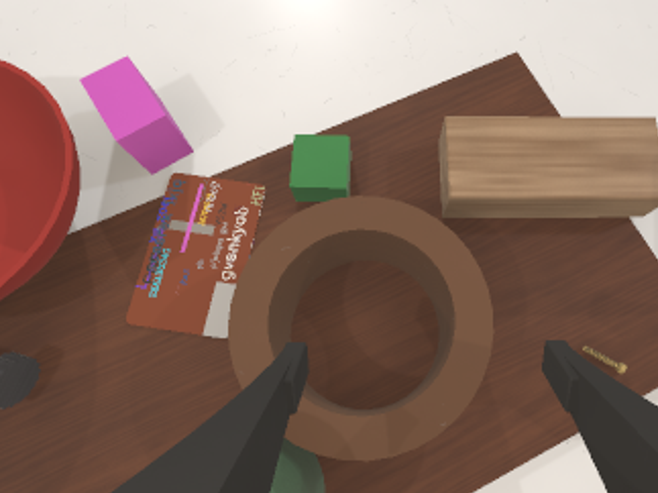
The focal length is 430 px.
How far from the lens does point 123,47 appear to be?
0.295 metres

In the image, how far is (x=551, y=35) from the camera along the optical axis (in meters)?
0.267

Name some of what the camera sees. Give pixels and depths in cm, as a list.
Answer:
- card (196, 255): 24.2 cm
- bolt (601, 357): 19.7 cm
- block (320, 168): 23.1 cm

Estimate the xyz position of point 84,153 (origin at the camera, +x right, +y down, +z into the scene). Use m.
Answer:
(-0.136, -0.052, 0.273)

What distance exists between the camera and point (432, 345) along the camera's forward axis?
0.213 metres

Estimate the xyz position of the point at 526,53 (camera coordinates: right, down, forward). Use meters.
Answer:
(0.127, -0.122, 0.264)

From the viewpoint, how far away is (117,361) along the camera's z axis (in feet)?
0.754

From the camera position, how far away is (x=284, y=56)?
0.281 metres

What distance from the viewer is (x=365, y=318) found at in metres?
0.222

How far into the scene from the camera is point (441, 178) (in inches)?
9.36

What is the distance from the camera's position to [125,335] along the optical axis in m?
0.234
